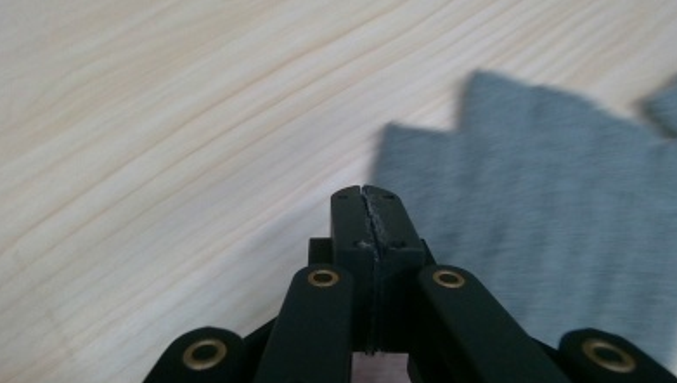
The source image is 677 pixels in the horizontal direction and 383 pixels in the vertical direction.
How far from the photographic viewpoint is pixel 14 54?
161mm

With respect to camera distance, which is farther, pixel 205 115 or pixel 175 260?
pixel 205 115

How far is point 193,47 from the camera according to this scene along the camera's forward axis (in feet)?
0.537

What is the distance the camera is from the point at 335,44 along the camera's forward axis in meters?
0.166

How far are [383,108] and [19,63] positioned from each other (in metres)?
0.158

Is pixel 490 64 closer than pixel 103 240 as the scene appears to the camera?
No

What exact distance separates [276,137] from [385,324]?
0.091 meters

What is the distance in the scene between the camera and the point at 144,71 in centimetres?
15.8

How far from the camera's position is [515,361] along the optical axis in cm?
5.1

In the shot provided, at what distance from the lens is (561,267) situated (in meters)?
0.128

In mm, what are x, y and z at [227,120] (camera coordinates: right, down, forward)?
(-44, -28, 149)

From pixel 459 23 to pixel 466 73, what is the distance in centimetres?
2.9

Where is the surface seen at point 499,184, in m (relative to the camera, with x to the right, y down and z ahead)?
(0.059, -0.003, 0.140)

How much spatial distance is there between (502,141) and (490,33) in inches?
2.22

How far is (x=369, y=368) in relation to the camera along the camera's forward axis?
111 millimetres

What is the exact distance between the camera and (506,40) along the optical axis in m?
0.169

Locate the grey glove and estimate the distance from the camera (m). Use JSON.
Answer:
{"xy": [551, 212], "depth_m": 0.136}

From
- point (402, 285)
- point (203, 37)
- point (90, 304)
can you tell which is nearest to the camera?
point (402, 285)
